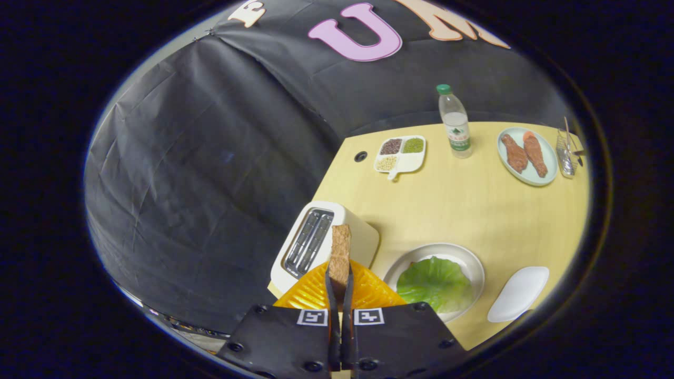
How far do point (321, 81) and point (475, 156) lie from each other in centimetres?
62.7

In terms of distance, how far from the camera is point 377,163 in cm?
53.7

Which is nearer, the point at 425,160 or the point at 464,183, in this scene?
the point at 464,183

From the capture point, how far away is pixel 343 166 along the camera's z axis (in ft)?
2.219

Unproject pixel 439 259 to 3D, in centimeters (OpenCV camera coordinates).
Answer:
(18.4, 13.7, 26.6)

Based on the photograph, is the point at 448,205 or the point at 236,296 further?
the point at 236,296

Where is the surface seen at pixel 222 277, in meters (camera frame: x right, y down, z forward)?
(-0.600, 0.472, 0.622)

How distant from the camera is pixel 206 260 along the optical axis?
1.881 ft

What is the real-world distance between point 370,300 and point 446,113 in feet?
1.299

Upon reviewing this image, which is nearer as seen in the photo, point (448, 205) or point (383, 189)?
point (448, 205)

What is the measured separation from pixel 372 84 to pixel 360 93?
0.077 metres

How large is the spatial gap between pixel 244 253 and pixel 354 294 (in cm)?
81.8

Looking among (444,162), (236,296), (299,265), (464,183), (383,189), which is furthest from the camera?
(236,296)

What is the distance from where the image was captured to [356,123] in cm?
74.1

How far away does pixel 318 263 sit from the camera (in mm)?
250

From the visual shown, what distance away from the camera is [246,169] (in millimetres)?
661

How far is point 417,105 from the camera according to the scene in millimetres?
521

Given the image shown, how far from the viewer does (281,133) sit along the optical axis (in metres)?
0.699

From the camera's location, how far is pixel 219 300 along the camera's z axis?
583mm

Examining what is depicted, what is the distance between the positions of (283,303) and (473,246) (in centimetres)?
35.2

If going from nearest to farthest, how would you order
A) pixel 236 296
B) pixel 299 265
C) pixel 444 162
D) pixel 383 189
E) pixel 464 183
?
1. pixel 299 265
2. pixel 464 183
3. pixel 444 162
4. pixel 383 189
5. pixel 236 296

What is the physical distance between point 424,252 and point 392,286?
0.330 feet

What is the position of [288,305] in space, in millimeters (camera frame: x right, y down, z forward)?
(-29, 70, 74)
